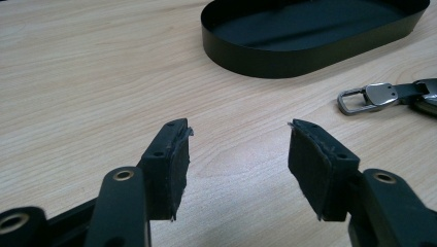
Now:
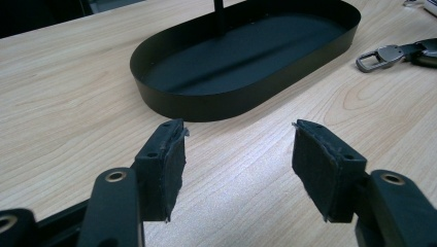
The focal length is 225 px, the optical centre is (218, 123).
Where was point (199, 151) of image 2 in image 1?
[256, 100]
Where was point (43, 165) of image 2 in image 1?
[123, 91]
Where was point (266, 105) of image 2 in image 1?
[320, 72]
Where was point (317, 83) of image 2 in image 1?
[372, 61]
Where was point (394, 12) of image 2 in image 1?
out of view
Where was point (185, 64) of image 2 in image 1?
[244, 29]
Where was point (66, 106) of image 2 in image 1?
[138, 50]
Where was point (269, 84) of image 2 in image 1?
[327, 53]
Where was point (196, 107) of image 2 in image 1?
[258, 62]
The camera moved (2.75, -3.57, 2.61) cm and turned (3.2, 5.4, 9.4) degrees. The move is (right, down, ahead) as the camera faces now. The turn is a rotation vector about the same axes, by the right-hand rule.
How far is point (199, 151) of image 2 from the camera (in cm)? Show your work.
Same point in image 1: (256, 100)
Lens distortion: small
Without the rotation = (256, 100) rotated by (-3.2, -5.4, -9.4) degrees = (231, 109)
Disparity in y = 109 - 151 = -42 px
Pixels from centre = 109 - 123 = -14 px
Depth = (focal length · move down - pixels from centre · move ahead) / disparity = (225 · (-3.57) - (-14) · 2.61) / (-42) = (-803.25 - (-36.54)) / (-42) = -766.71 / (-42) = 18.3 cm
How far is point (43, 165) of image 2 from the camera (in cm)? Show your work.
Same point in image 1: (123, 91)
Lens distortion: small
Without the rotation = (123, 91) rotated by (-3.2, -5.4, -9.4) degrees = (94, 121)
Disparity in x = 94 - 43 = 51 px
Pixels from centre = 94 - 218 = -124 px
Depth = (focal length · move right - pixels from centre · move ahead) / disparity = (225 · 2.75 - (-124) · 2.61) / 51 = (618.75 - (-323.64)) / 51 = 942.39 / 51 = 18.5 cm
